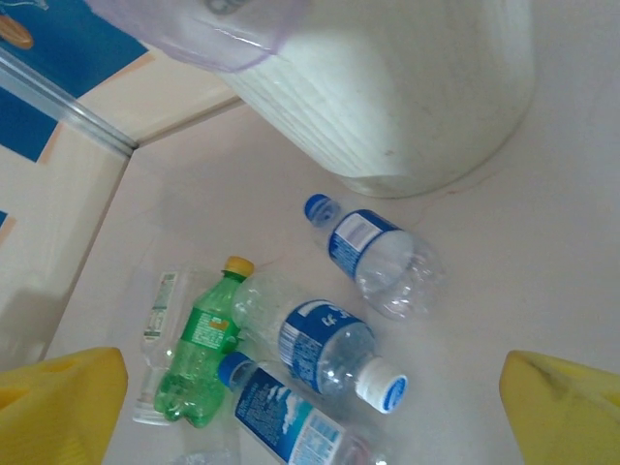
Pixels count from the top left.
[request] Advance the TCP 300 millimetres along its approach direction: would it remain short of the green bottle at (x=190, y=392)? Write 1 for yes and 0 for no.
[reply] 0
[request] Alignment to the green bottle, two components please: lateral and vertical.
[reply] 108 millimetres to the left and 206 millimetres down
